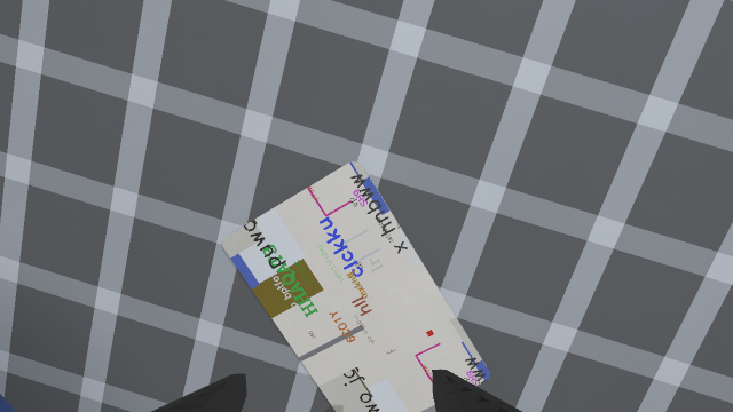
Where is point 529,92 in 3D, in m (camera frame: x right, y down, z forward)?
(0.047, -0.033, 0.154)

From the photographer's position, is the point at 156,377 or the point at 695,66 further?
the point at 156,377

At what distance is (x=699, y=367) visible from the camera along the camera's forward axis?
0.169 metres

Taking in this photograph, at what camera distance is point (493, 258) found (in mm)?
167

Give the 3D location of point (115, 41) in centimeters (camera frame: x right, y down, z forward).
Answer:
(-7.7, -5.0, 16.2)

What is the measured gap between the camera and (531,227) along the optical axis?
16.3cm

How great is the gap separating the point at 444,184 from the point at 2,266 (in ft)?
0.510

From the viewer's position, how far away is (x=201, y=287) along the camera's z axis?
0.180 m

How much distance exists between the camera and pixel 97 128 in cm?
17.0

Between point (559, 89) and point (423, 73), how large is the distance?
0.039 meters

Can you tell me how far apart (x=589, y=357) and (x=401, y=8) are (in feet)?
0.408

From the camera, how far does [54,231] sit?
18.0 cm

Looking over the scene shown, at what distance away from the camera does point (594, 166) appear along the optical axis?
0.515ft

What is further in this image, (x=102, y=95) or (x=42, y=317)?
(x=42, y=317)

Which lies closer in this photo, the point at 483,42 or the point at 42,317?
the point at 483,42

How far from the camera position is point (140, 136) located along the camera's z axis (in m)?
0.169

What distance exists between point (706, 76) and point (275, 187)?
12.9 cm
